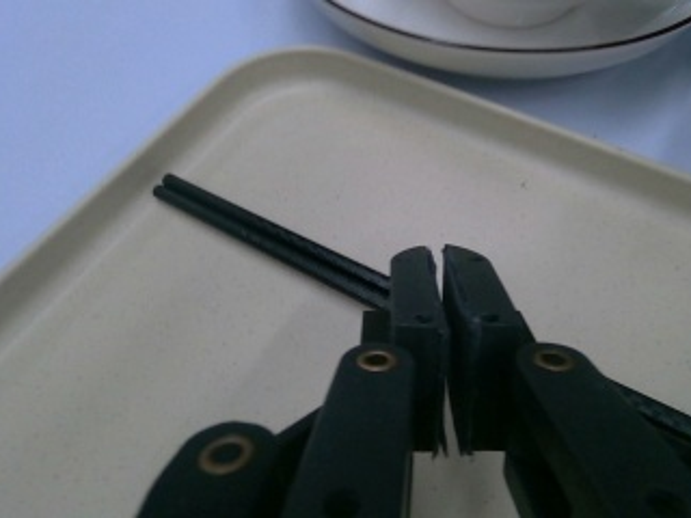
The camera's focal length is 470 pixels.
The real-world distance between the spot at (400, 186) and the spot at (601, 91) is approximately 88 mm.
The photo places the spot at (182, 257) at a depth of 146 mm.
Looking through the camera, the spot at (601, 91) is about 167 mm away.
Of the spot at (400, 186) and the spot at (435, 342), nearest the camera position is the spot at (435, 342).
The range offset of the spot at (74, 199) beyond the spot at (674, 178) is 32 mm.
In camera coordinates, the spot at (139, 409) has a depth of 125 mm.
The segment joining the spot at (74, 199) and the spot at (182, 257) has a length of 49 mm.
